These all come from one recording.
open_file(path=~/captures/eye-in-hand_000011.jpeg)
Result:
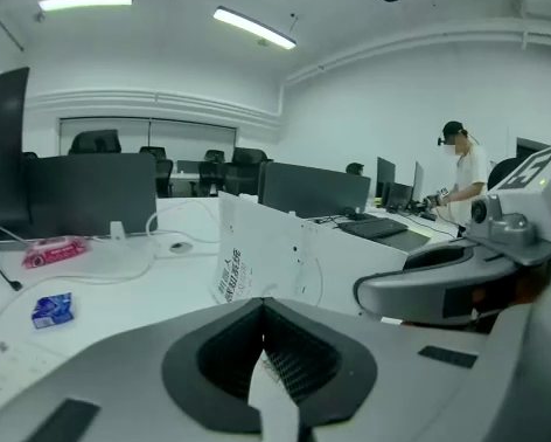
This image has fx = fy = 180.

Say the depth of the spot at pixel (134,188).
The camera's distance to the spot at pixel (134,188) comes out to 0.42 metres.

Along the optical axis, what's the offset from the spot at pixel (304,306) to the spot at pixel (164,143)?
Relative to the spot at pixel (304,306), the spot at pixel (164,143) is further back by 2.86 metres.

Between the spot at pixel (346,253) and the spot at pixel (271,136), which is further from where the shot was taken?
Comparing the spot at pixel (271,136) with the spot at pixel (346,253), the object at greater depth is the spot at pixel (271,136).

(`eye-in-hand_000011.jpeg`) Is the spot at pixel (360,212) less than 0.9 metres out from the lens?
No

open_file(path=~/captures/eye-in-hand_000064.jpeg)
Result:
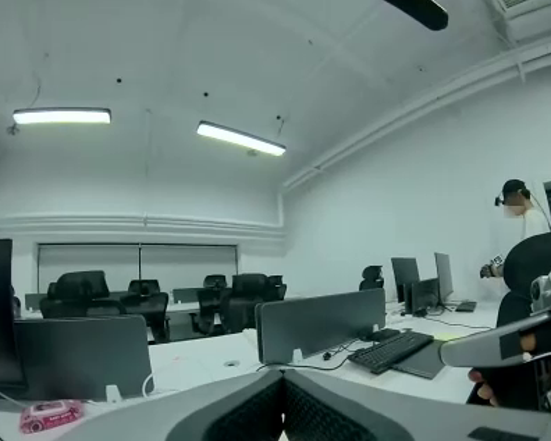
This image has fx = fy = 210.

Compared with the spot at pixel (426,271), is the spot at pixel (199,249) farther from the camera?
Yes

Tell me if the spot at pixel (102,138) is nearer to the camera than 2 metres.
No

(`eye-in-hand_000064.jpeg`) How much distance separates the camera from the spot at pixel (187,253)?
Along the camera's viewing axis, the spot at pixel (187,253) is 3.79 metres out.

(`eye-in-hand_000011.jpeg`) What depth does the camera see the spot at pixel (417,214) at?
Judging by eye, the spot at pixel (417,214) is 1.43 metres from the camera.

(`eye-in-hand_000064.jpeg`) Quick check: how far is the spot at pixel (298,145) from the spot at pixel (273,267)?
Measured in 3D, the distance from the spot at pixel (298,145) to the spot at pixel (273,267) is 2.48 metres.

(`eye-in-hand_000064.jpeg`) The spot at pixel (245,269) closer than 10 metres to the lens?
Yes

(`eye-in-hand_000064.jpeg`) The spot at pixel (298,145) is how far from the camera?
Seen from the camera, the spot at pixel (298,145) lies at a depth of 3.82 metres.

